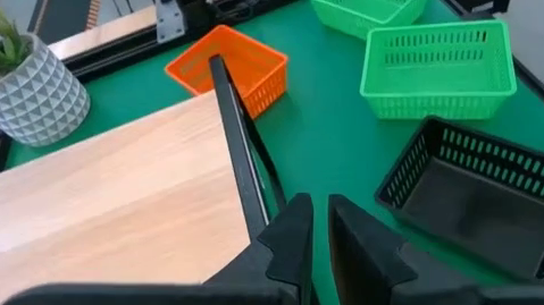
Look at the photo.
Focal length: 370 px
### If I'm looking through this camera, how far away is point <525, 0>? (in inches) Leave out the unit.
64.8

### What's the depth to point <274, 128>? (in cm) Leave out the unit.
48.5

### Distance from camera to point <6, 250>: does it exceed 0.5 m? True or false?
False

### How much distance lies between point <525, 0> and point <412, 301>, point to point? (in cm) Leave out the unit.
210.4

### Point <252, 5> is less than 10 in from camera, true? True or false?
False

